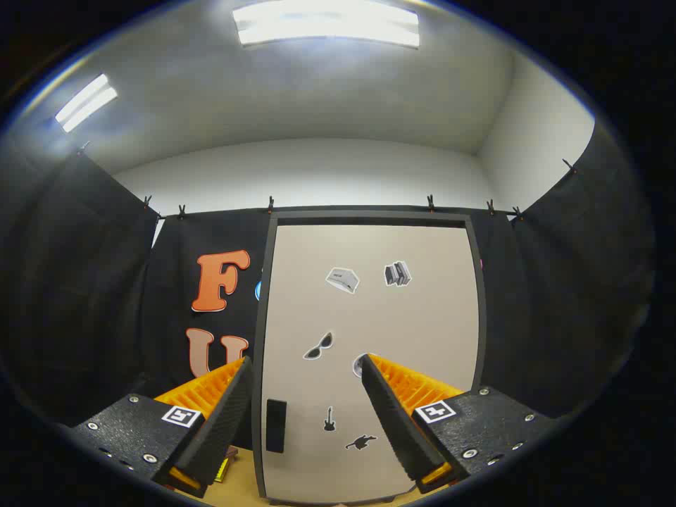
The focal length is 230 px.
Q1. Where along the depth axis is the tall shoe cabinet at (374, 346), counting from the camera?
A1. about 0.307m

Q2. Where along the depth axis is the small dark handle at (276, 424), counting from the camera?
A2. about 0.252m

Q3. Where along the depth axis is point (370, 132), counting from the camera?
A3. about 1.825m

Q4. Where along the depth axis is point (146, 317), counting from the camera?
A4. about 0.734m

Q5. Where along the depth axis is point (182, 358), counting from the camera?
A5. about 0.709m

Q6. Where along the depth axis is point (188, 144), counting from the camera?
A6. about 1.798m

